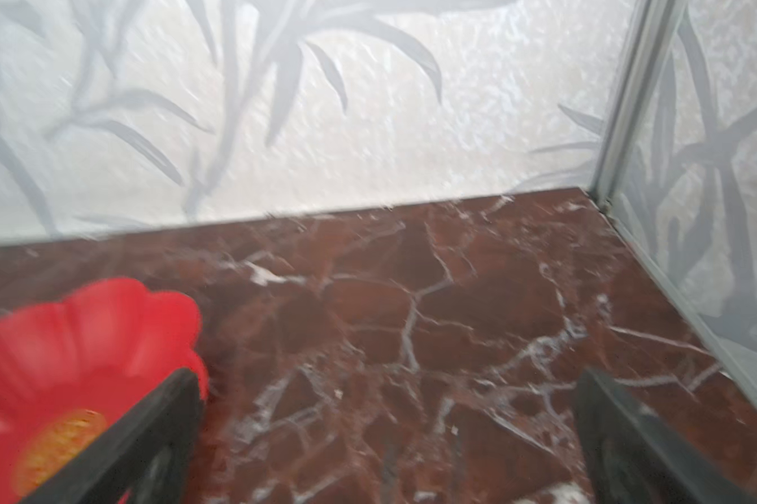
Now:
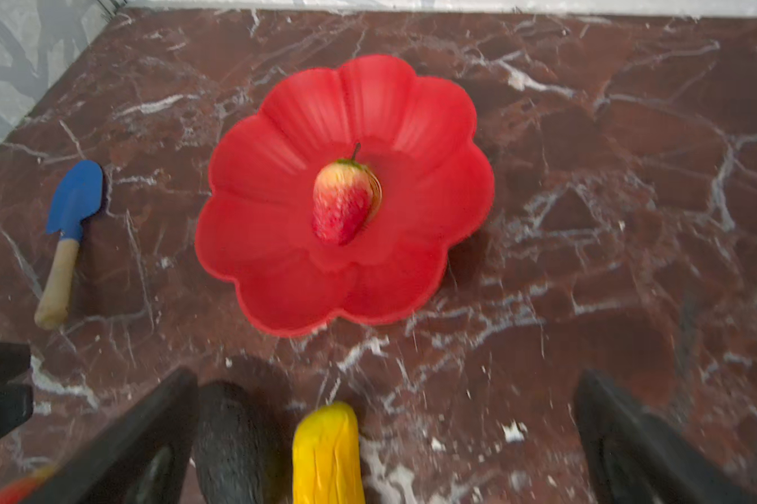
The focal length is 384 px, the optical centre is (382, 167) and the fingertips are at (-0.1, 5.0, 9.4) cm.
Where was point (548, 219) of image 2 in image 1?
[278, 407]
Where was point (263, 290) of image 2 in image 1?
out of view
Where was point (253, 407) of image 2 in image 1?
out of view
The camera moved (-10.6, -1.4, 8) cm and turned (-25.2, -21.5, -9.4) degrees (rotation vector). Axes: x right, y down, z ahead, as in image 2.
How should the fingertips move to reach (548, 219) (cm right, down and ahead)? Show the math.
In image 1: (278, 407)
Lens distortion: small
Without the rotation = (278, 407) rotated by (25.2, 21.5, 9.4) degrees = (412, 202)
Disparity in x = 412 - 548 = -136 px
Pixels from centre = 412 - 382 = 30 px
Depth = (focal length × move right - pixels from centre × move ahead) / disparity = (384 × (-10.6) - 30 × 8) / (-136) = (-4070.4 - 240) / (-136) = -4310.4 / (-136) = 31.7 cm
Right of the camera ≈ 13.8 cm
Down from the camera ≈ 4.0 cm
From the fingertips = (right, down, depth) - fingertips = (13.8, 4.0, 31.7) - (-0.1, 5.0, 9.4) = (13.9, -1.0, 22.3) cm
Is that point where the fingertips would close? no
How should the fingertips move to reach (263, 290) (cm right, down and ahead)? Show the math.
In image 1: out of view, so can't triangulate
Depth by eye ≈ 29.9 cm
Right of the camera ≈ -9.3 cm
Down from the camera ≈ 9.0 cm
From the fingertips = (right, down, depth) - fingertips = (-9.3, 9.0, 29.9) - (-0.1, 5.0, 9.4) = (-9.2, 4.0, 20.5) cm
Is that point where the fingertips would close? no
